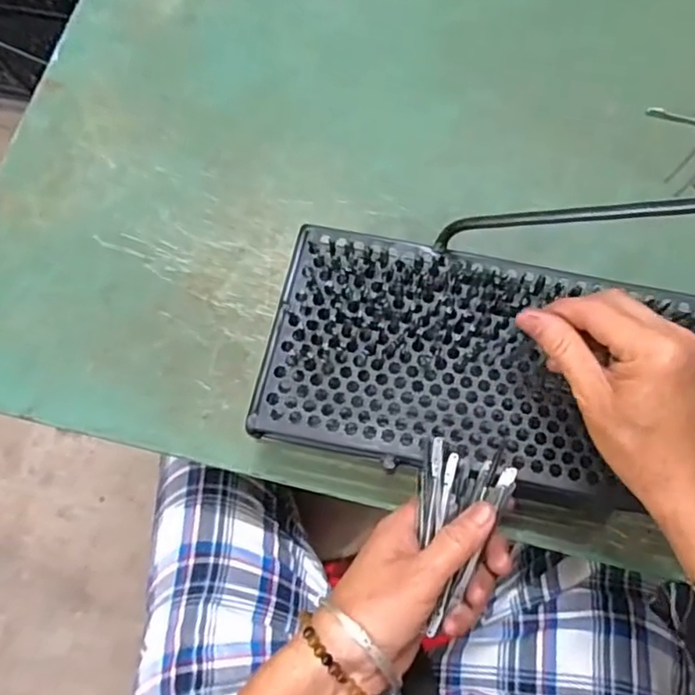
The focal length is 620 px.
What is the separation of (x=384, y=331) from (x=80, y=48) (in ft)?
1.296

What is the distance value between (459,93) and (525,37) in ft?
0.280

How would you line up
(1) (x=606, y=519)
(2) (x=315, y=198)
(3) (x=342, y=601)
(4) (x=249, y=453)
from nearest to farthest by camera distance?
(3) (x=342, y=601), (1) (x=606, y=519), (4) (x=249, y=453), (2) (x=315, y=198)

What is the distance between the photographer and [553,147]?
1.697 feet

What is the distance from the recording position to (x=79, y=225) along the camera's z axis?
0.526 m

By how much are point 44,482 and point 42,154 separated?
74.1cm

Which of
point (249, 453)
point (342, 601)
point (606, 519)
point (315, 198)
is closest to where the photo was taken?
point (342, 601)

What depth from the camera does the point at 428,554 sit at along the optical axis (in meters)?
0.338

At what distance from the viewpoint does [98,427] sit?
483 mm

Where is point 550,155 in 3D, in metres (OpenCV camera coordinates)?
(0.178, -0.167, 0.516)

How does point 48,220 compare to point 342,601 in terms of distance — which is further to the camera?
point 48,220

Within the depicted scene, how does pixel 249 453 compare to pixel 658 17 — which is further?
pixel 658 17

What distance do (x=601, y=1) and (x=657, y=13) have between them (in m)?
0.051

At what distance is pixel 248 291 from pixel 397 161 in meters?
0.166

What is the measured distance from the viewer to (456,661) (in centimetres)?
46.1

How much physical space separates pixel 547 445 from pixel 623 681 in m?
0.199

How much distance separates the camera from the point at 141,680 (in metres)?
0.492

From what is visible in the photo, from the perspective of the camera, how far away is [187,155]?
0.533m

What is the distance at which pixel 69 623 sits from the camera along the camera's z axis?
1.048 metres

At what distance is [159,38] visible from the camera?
574 millimetres

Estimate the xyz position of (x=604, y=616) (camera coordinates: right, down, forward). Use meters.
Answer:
(0.195, 0.202, 0.450)

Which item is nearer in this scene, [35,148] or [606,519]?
[606,519]

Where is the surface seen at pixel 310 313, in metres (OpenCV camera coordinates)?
(-0.021, -0.023, 0.413)
